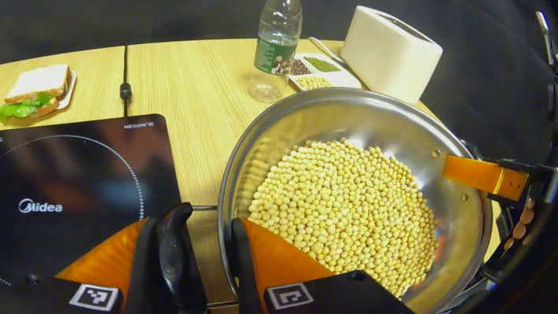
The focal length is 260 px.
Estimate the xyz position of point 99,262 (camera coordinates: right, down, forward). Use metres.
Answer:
(-0.071, 0.059, 0.082)

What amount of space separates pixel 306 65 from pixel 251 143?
0.387 metres

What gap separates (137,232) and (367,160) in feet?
0.827

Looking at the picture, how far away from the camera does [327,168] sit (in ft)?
0.873

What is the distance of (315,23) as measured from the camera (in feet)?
2.180

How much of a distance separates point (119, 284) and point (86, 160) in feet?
0.650

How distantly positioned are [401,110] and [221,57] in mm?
402

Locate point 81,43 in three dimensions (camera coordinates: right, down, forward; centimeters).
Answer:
(-47.6, -31.4, 41.7)

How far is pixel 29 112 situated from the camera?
230 mm

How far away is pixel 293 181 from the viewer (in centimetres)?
24.2

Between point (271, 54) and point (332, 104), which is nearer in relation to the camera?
point (332, 104)

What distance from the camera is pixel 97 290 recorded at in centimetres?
6.0

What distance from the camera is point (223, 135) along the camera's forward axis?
34.5cm

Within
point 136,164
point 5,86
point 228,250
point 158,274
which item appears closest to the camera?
point 158,274

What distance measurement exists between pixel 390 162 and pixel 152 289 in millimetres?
288

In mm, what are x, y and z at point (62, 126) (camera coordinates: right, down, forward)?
(-256, -32, 217)

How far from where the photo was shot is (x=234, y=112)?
387mm

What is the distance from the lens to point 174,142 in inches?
12.29

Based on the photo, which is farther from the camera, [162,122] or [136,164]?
[162,122]

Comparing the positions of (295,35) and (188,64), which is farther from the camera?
(188,64)

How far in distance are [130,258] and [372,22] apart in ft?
1.848

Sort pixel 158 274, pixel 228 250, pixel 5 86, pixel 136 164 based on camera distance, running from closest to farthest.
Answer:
pixel 158 274
pixel 228 250
pixel 136 164
pixel 5 86

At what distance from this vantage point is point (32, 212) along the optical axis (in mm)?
142
